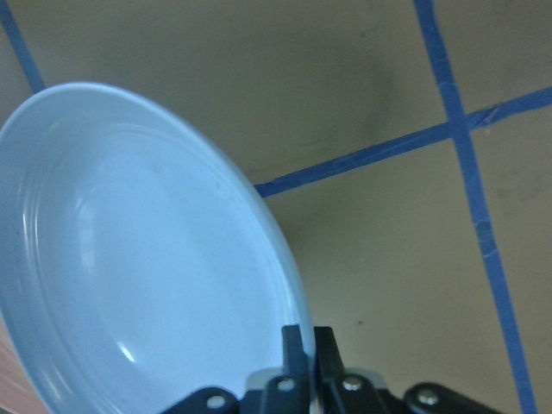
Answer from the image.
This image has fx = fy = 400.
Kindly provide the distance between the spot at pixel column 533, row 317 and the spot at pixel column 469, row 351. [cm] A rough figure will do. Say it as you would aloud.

Five centimetres.

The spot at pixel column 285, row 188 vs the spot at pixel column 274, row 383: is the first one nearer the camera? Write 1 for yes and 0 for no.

0

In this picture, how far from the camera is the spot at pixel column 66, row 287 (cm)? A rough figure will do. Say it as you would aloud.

Twenty-five centimetres.

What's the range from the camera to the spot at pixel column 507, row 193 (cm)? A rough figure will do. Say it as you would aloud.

Twenty-four centimetres.

